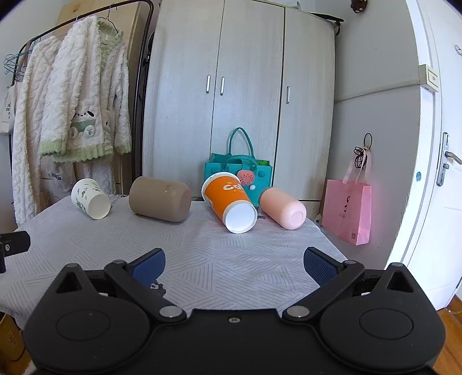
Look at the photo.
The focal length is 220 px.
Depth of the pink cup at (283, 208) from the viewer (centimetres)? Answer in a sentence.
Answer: Seen from the camera, the pink cup at (283, 208) lies at a depth of 38.9 centimetres.
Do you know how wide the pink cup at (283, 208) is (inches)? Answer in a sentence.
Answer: From the image, the width of the pink cup at (283, 208) is estimated at 2.2 inches.
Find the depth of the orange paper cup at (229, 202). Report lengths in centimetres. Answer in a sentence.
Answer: Along the camera's viewing axis, the orange paper cup at (229, 202) is 36.3 centimetres out.
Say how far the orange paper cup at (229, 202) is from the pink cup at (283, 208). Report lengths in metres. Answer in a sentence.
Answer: The orange paper cup at (229, 202) and the pink cup at (283, 208) are 0.102 metres apart.
